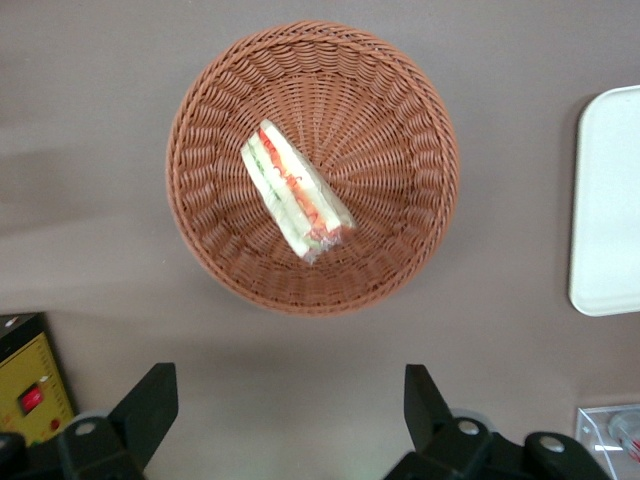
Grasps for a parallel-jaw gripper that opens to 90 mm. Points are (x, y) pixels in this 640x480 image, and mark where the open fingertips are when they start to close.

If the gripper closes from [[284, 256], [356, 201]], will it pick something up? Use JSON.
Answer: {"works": true}

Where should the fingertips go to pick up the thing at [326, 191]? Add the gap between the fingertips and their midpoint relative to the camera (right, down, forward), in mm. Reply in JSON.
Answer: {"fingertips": [[264, 225], [334, 184]], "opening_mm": 74, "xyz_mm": [-21, -36, 350]}

